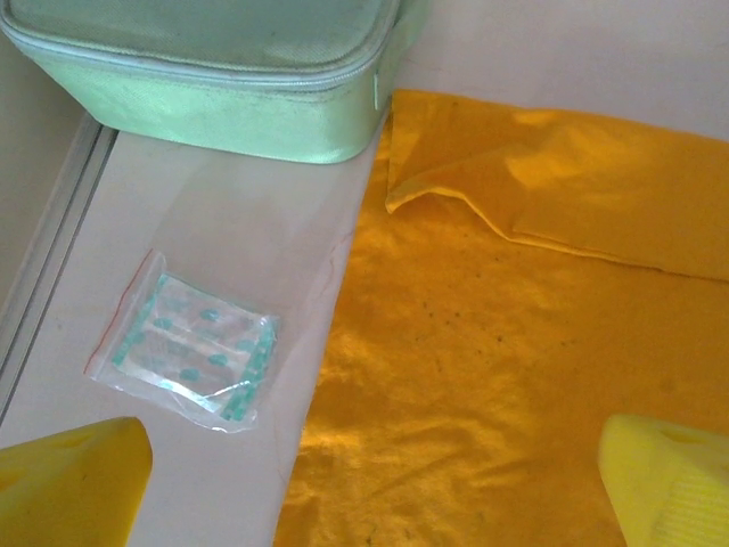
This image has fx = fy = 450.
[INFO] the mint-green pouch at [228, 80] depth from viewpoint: 233 mm.
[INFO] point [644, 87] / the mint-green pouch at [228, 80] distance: 286 mm.
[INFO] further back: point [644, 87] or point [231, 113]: Point [644, 87].
